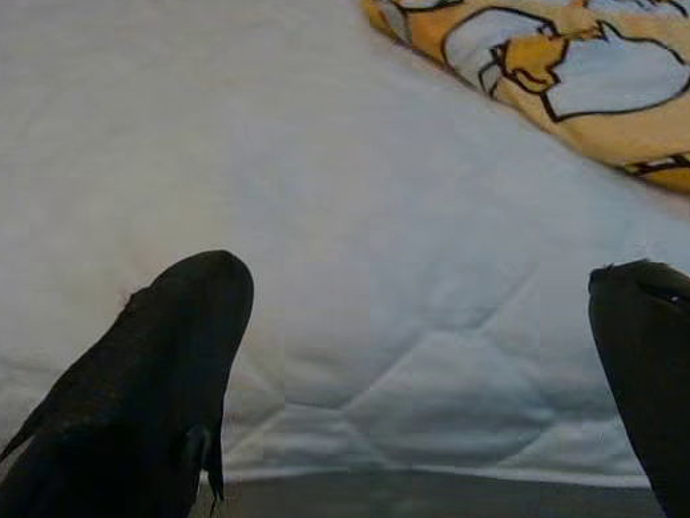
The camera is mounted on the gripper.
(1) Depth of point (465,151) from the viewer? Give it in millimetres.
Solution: Close to 428 millimetres.
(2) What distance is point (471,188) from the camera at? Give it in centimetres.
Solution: 40.0 centimetres, roughly.
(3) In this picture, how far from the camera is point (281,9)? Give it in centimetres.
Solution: I'd say 64.2 centimetres.
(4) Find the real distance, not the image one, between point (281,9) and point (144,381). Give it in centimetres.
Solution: Roughly 65.9 centimetres.
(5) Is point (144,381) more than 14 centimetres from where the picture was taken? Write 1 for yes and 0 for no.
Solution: 0
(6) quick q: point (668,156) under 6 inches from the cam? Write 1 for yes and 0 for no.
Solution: 0
